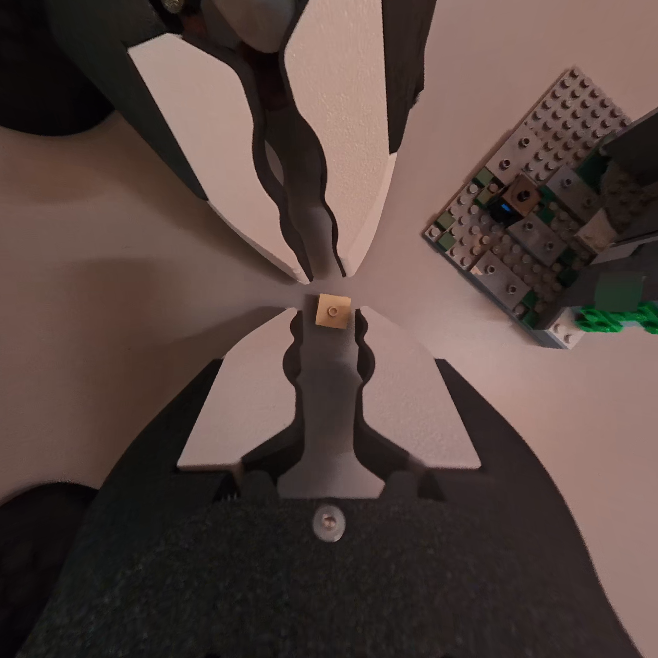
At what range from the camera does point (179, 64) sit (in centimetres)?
7.5

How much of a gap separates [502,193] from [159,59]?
152mm

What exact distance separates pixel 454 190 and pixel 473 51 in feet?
0.26

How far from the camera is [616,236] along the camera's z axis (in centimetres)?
15.4

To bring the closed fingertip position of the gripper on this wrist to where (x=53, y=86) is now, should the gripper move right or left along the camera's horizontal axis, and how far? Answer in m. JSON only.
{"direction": "left", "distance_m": 0.132}

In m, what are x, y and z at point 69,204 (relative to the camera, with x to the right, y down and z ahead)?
(-0.138, -0.067, 0.147)

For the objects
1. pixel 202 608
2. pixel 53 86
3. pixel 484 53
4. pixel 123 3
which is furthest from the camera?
pixel 484 53

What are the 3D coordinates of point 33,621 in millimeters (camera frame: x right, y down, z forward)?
(-141, 139, 132)

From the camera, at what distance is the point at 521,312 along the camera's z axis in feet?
0.51

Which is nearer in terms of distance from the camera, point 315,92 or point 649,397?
point 315,92

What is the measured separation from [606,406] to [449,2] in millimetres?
248

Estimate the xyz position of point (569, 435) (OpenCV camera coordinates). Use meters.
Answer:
(0.141, 0.062, 0.162)

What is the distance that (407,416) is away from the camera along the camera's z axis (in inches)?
2.91

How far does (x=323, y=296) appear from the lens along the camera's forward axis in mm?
141

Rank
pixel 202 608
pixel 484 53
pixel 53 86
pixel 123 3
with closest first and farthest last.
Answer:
pixel 202 608 → pixel 123 3 → pixel 53 86 → pixel 484 53

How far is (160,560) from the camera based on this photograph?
45 millimetres

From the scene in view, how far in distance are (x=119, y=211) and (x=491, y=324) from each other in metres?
0.21

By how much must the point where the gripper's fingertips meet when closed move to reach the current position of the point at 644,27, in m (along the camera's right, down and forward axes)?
(0.182, -0.165, 0.015)

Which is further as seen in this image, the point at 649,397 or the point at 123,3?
the point at 649,397

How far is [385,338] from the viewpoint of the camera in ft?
0.34

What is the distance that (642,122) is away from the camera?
13.1cm

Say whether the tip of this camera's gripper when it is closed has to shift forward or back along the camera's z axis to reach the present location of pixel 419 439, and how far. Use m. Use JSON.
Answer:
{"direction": "back", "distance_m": 0.076}

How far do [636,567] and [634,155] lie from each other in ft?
0.77

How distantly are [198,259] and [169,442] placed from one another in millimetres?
111

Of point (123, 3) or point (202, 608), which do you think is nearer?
point (202, 608)

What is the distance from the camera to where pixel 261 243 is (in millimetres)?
112

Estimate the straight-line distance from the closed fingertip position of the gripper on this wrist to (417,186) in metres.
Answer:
0.09
